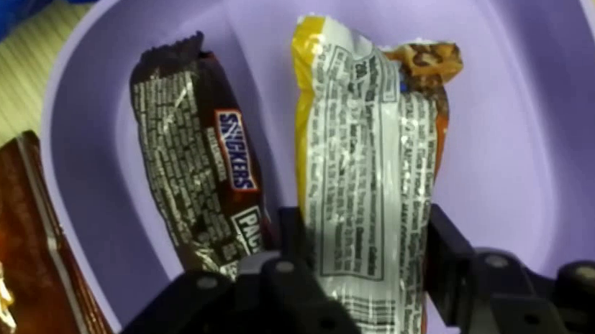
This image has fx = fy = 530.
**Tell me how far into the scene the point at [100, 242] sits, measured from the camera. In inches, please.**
7.3in.

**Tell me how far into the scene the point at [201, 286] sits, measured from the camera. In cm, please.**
11.6cm.

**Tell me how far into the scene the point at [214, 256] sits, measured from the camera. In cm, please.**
17.6cm.

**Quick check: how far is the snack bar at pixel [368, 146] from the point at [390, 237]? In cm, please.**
2.7cm.

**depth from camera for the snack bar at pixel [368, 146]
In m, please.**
0.150m.

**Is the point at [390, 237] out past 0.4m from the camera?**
No.

